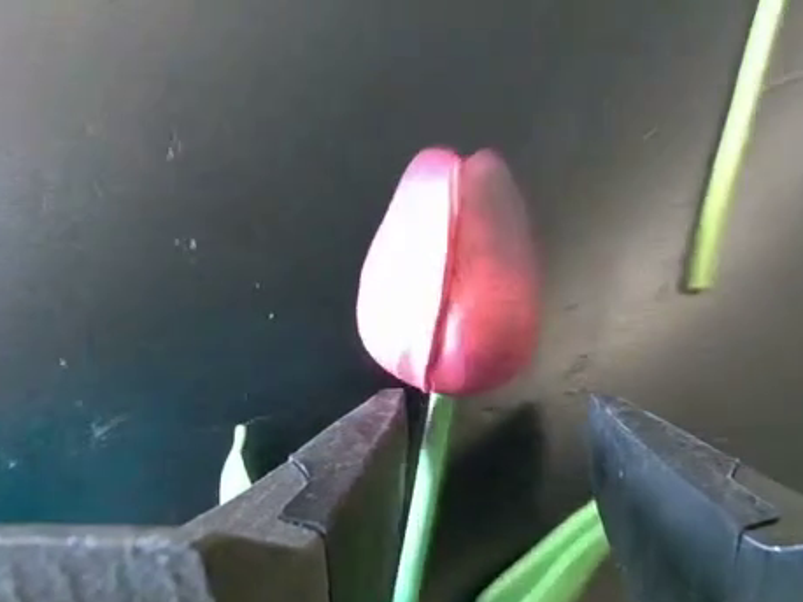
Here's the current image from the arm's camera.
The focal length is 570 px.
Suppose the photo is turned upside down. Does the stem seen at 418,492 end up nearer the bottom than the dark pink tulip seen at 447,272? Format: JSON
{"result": "no"}
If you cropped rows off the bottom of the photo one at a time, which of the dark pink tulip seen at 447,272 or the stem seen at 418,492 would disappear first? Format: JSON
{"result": "the stem"}
